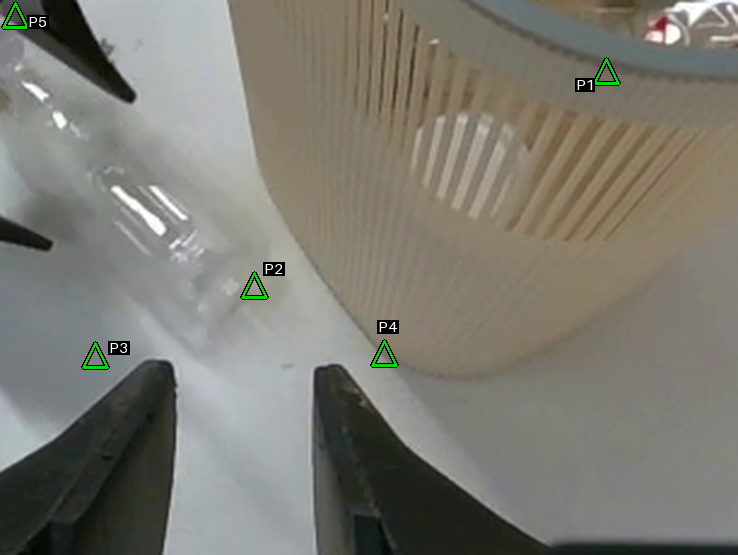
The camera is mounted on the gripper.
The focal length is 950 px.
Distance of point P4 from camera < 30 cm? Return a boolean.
false
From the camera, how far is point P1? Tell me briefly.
That's 19.2 cm.
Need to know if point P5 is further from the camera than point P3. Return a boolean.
false
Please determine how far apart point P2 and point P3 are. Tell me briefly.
Roughly 8.7 cm in a straight line.
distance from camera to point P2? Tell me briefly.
It's 48.4 cm away.
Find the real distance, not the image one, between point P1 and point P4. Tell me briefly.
Roughly 30.0 cm.
